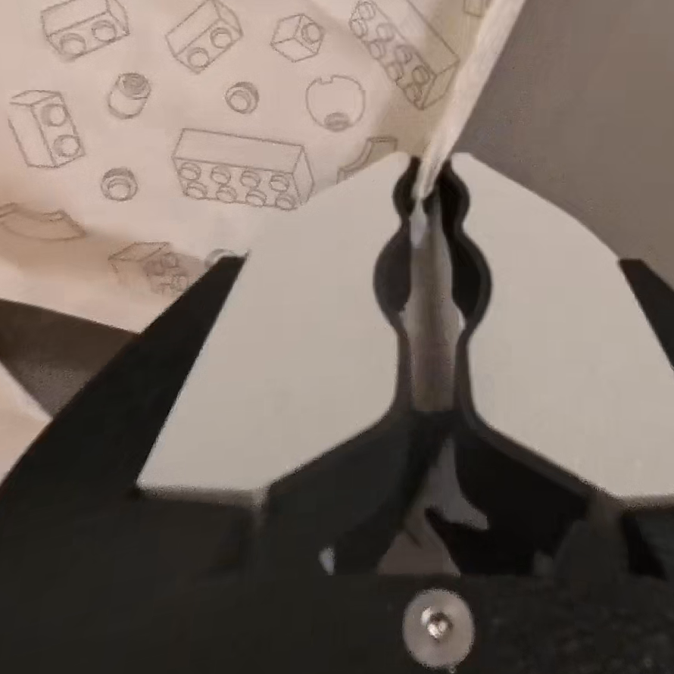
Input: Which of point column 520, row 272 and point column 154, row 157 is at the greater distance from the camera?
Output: Point column 154, row 157.
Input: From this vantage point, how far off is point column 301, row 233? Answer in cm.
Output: 10.1 cm.
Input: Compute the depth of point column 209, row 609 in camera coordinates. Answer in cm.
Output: 5.9 cm.
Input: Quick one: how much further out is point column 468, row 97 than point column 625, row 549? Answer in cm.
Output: 5.7 cm.
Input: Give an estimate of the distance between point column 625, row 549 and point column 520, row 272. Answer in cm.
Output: 4.1 cm.
